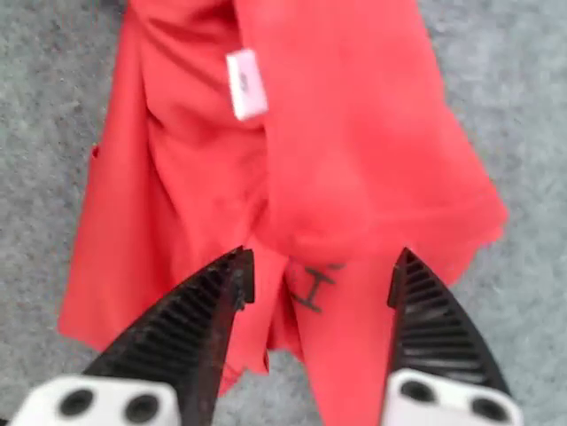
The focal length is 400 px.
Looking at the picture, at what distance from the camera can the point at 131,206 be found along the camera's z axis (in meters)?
0.164

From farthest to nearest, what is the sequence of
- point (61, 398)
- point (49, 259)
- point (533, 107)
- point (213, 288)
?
point (49, 259), point (533, 107), point (213, 288), point (61, 398)

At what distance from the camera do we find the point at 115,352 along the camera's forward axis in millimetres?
88

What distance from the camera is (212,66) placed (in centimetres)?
14.6

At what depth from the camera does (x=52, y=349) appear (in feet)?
0.711

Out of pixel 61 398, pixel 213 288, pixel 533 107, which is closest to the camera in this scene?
pixel 61 398

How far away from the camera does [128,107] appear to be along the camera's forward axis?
0.155m

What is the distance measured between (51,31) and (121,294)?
0.105 m

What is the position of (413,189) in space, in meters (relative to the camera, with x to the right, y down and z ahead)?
(0.054, -0.007, 0.160)

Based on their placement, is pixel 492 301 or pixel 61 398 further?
pixel 492 301

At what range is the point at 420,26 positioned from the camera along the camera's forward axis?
14.1 cm

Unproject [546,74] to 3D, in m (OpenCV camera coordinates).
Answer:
(0.099, -0.049, 0.150)

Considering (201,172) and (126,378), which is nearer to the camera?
(126,378)

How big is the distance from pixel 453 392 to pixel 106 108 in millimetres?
152

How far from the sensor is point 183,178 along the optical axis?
0.172m

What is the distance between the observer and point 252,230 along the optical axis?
17.2 centimetres

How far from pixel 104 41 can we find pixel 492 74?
145 millimetres

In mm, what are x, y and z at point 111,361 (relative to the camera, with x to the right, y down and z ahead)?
(-35, 32, 85)

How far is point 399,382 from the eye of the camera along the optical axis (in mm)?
76

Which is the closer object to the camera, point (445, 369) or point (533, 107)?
point (445, 369)

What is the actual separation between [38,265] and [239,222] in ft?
0.338

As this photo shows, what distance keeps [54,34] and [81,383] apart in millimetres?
131

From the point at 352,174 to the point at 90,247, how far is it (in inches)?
4.37
